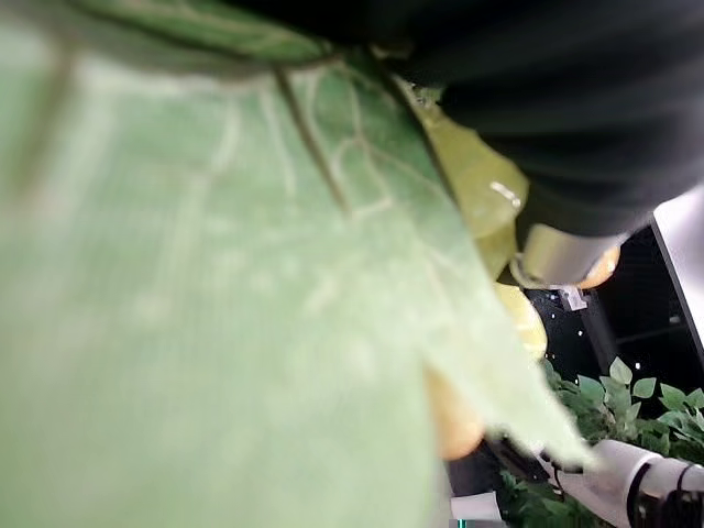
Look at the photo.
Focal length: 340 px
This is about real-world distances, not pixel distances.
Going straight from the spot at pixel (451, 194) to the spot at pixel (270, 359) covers 0.07 m.
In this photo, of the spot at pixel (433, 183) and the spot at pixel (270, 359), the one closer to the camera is the spot at pixel (270, 359).
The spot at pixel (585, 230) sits 0.08 m from the camera.
